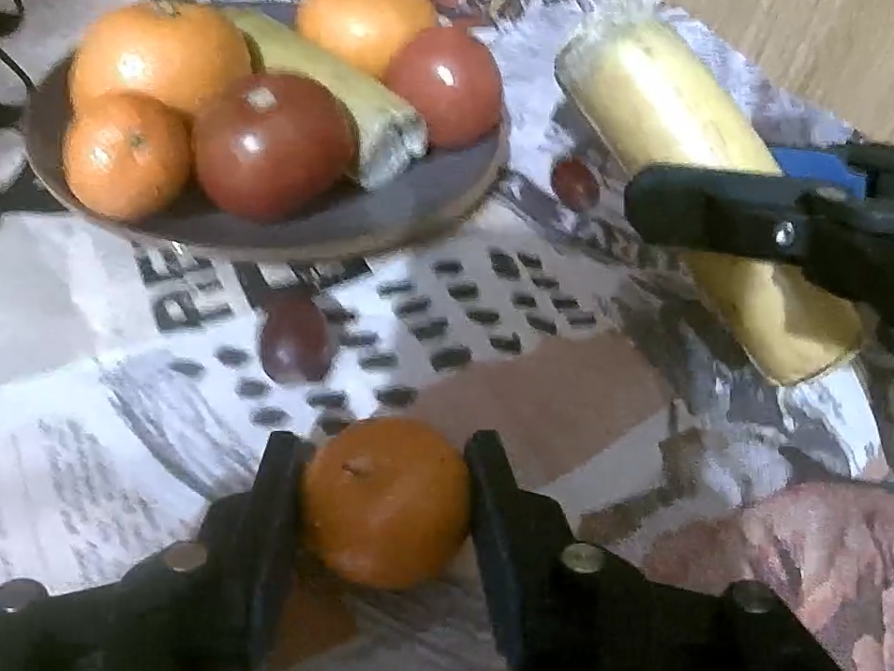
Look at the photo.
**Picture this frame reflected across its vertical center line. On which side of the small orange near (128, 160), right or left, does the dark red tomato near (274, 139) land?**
Left

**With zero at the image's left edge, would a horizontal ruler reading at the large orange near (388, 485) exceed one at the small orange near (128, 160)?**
Yes

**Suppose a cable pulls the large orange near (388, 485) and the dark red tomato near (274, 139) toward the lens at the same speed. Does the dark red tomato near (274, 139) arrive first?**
No

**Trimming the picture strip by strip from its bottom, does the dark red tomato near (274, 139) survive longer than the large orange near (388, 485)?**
Yes

